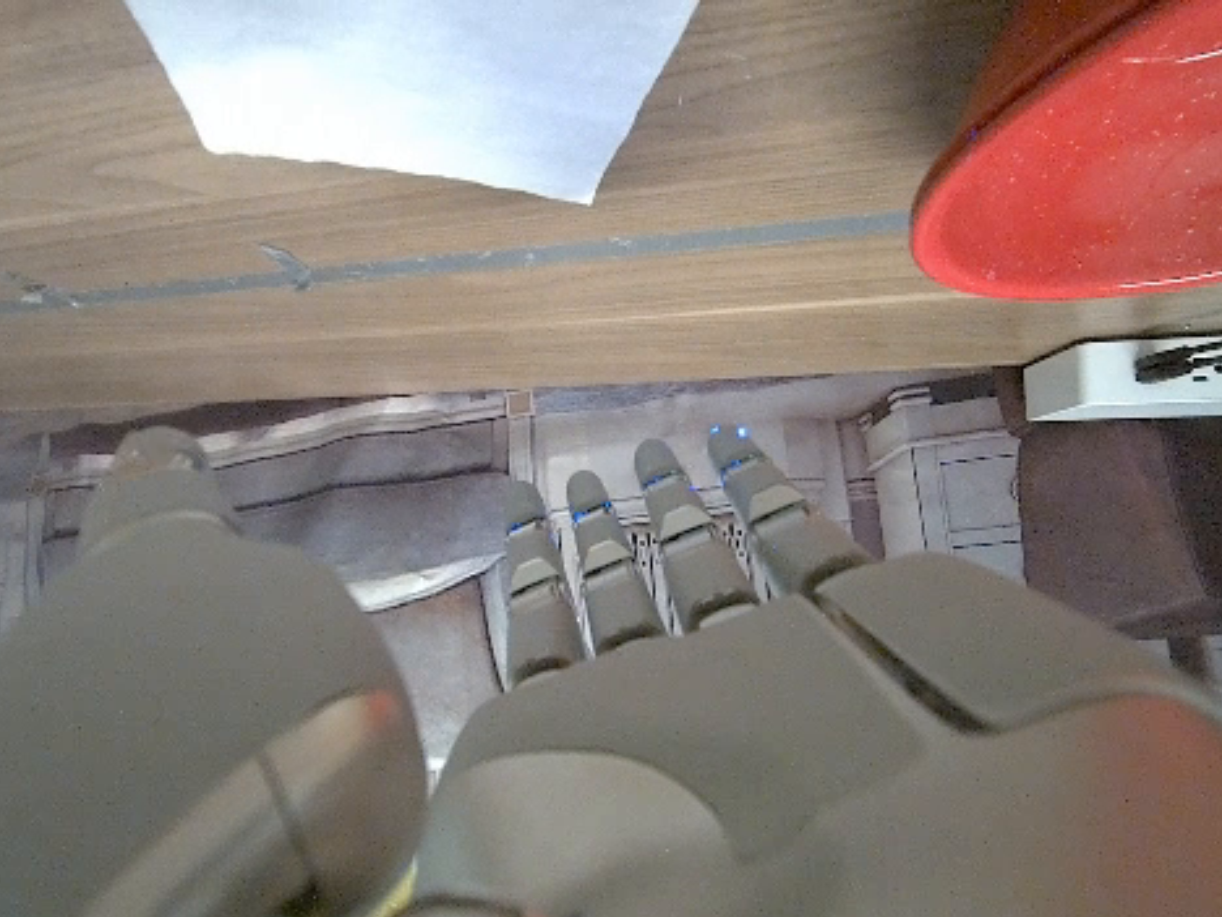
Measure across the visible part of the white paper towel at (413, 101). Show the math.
Real span ≈ 15.1 cm
Edge pixels: (184, 101), (641, 101)
Span in pixels = 641 - 184 = 457 px
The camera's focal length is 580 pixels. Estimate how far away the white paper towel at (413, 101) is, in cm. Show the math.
Distance = focal length * real span / span in pixels = 580 * 15.1 / 457 = 19.2 cm
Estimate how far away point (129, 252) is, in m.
0.303
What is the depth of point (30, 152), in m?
0.225
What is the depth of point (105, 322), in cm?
39.9
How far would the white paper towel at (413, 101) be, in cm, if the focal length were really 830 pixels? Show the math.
Distance = focal length * real span / span in pixels = 830 * 15.1 / 457 = 27.4 cm
